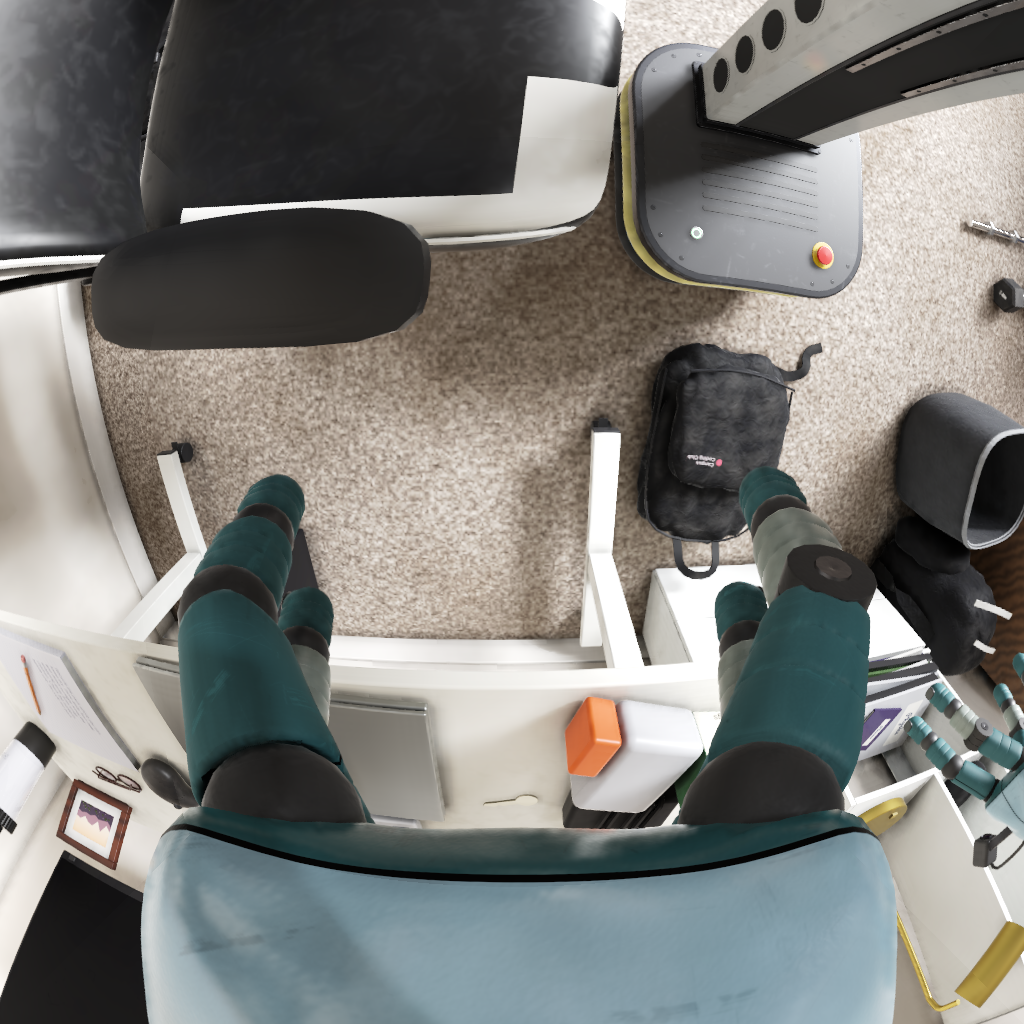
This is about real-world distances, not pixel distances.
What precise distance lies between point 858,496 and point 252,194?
144.4 cm

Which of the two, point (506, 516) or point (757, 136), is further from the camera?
point (506, 516)

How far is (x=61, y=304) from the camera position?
76.3 centimetres

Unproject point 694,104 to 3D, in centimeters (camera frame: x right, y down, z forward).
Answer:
(28.4, -63.5, 51.3)

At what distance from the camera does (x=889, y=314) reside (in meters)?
0.852

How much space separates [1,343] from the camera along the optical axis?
598 millimetres

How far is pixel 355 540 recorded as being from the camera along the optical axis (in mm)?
1158

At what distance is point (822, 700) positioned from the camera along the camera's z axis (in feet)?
0.145

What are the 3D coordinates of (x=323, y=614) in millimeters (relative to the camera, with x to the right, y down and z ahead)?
(-54, 30, 128)

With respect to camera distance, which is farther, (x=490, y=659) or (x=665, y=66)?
(x=490, y=659)

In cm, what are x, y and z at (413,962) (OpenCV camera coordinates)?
(-0.6, 2.9, 2.1)

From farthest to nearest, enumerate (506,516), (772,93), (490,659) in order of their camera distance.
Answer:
(490,659) > (506,516) > (772,93)

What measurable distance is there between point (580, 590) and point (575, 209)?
0.971 meters

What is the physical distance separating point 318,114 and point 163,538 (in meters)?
1.289

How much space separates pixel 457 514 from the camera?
44.11 inches

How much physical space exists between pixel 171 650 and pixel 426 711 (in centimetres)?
26.4

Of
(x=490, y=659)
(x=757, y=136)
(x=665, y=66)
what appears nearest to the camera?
(x=665, y=66)

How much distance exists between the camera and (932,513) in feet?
2.912

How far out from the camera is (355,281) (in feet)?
0.789

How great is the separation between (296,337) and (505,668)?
109.0 cm

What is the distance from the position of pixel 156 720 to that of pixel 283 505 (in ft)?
1.738

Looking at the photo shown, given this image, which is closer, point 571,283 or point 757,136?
point 757,136

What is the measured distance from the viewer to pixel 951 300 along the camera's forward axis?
806 millimetres
